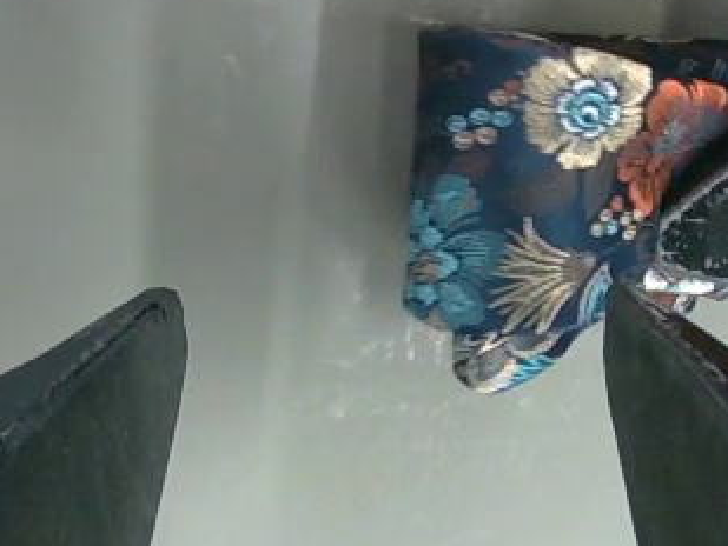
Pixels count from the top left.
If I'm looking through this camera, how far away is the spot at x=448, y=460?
I'd estimate 217 mm.
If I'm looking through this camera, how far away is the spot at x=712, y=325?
I'd estimate 229 mm.
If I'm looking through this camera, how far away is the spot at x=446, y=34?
I'd estimate 167 mm.
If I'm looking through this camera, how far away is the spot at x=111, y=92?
I'd estimate 172 mm.
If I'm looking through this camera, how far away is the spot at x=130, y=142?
I'd estimate 176 mm.
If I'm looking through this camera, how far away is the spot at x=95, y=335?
I'd estimate 124 mm.
